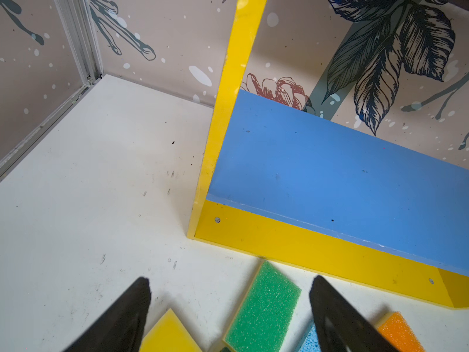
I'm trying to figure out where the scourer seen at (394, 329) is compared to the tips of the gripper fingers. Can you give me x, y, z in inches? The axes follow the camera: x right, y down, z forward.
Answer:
10.1, 6.9, 8.3
